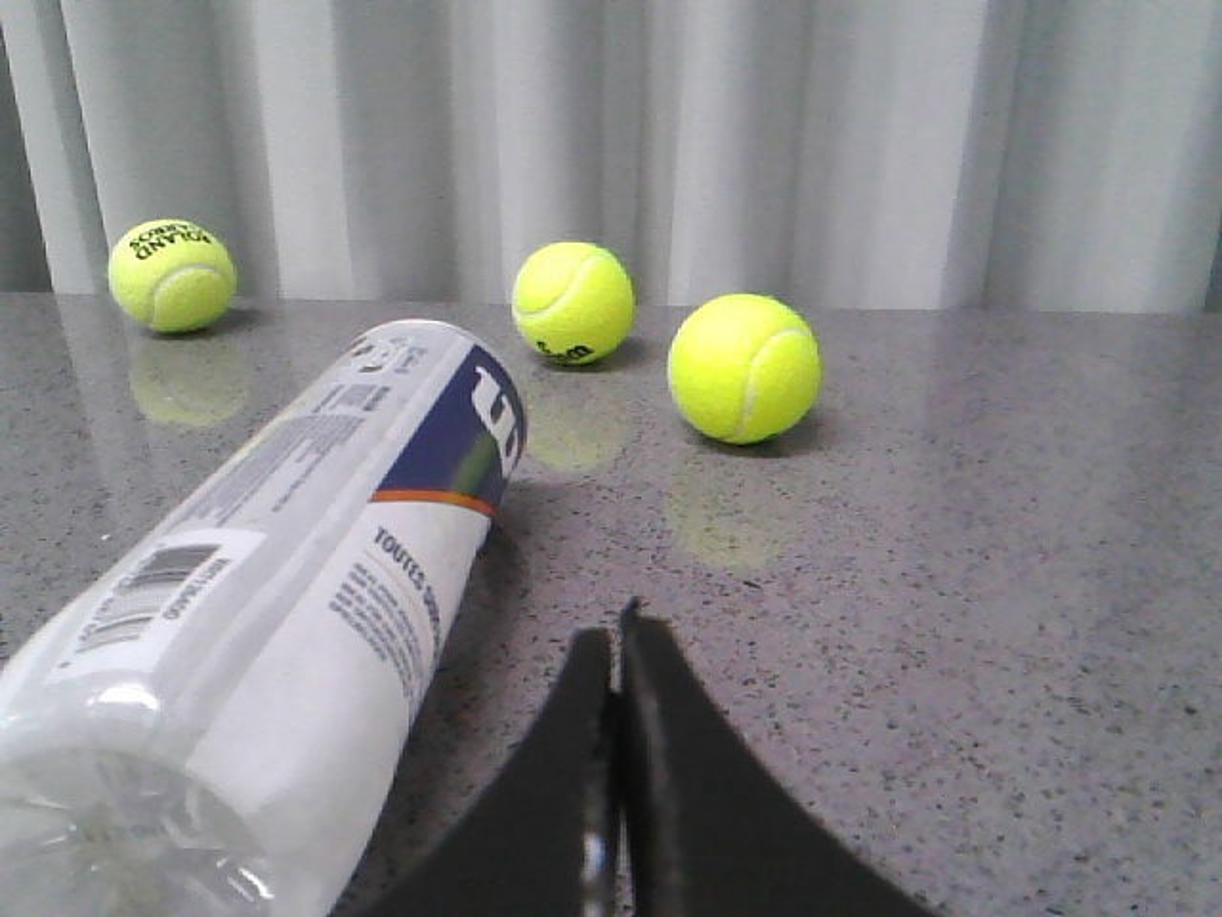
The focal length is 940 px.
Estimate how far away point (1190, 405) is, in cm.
47.7
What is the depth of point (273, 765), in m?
0.15
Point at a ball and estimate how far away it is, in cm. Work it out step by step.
Position in the image: (745, 371)
Edges: (669, 369), (820, 369)
Size in pixels = 820 − 669 = 151 px
True size ≈ 6.5 cm
Depth = focal length × true size ÷ size in pixels = 940 × 6.5 ÷ 151 = 40.5 cm
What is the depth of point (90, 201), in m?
0.65
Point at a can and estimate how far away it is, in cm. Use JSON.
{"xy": [205, 721], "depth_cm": 15.3}
